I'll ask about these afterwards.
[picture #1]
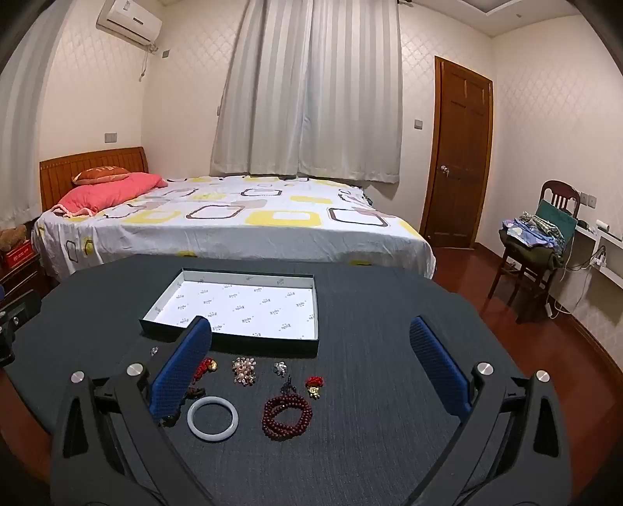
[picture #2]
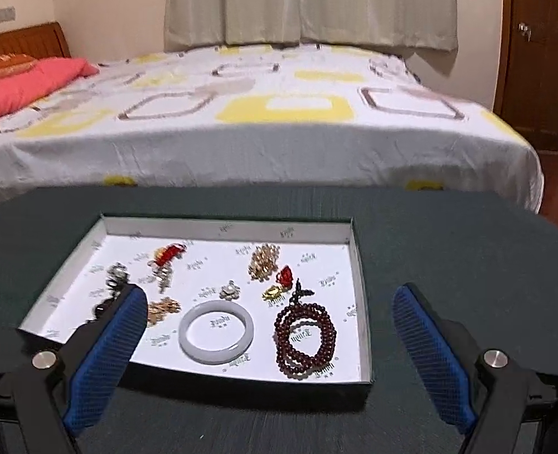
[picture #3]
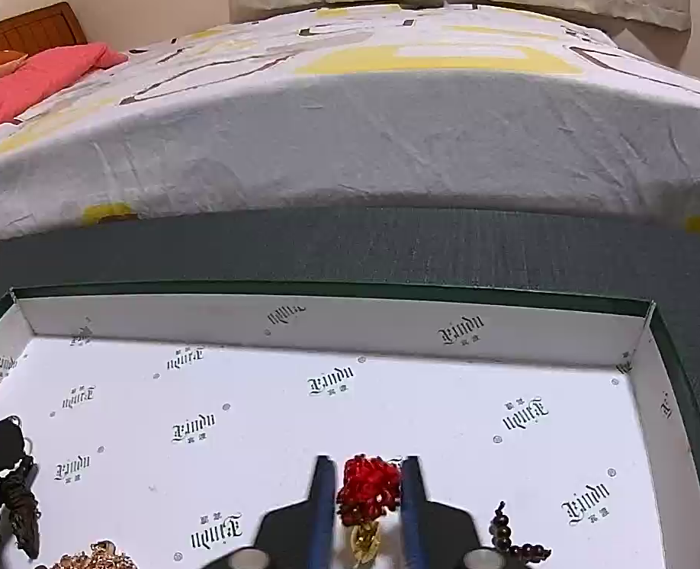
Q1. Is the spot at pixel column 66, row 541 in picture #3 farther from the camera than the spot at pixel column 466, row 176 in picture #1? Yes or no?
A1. No

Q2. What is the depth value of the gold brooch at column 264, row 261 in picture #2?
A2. Approx. 0.382 m

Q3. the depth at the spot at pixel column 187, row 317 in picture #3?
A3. Approx. 0.207 m

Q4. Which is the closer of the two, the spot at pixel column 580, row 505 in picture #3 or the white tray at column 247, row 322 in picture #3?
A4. The spot at pixel column 580, row 505 in picture #3

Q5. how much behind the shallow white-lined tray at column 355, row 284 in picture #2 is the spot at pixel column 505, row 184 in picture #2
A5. Approx. 0.218 m

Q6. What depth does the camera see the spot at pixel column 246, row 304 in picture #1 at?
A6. Approx. 0.479 m

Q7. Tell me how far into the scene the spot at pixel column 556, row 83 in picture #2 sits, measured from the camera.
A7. Approx. 1.586 m

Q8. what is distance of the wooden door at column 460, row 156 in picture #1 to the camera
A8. Approx. 1.937 m

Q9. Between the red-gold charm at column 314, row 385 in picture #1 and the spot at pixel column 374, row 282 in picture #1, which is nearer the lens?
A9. The red-gold charm at column 314, row 385 in picture #1

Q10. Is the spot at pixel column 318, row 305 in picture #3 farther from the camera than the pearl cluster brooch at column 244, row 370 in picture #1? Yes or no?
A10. No

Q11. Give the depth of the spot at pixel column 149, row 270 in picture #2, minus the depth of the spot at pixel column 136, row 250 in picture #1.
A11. -0.346 m

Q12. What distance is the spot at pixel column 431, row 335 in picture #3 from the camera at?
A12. Approx. 0.185 m

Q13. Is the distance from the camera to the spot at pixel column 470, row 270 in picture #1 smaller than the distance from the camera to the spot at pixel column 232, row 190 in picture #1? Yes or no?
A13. No

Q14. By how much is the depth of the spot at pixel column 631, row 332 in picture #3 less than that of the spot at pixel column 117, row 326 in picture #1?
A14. 0.190 m

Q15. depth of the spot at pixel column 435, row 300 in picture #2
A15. Approx. 0.330 m

